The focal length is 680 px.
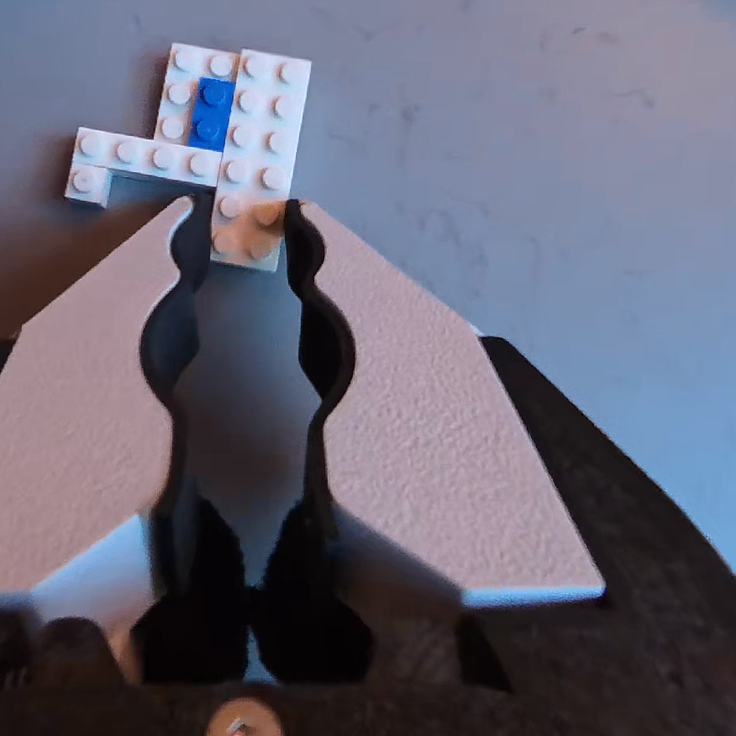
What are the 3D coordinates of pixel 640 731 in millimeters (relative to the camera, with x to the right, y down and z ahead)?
(20, 28, 63)

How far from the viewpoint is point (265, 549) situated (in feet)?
0.478

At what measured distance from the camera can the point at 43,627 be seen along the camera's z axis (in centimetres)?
6.2

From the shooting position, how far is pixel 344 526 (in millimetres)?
73

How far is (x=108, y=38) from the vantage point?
14.4 centimetres

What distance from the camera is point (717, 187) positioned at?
0.572ft

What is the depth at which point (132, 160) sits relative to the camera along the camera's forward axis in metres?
0.136

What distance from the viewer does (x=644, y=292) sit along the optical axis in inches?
6.62

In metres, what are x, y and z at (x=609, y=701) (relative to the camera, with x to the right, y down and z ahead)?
(0.019, 0.026, 0.064)

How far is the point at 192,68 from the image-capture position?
0.468 ft

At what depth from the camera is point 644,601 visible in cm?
7.2
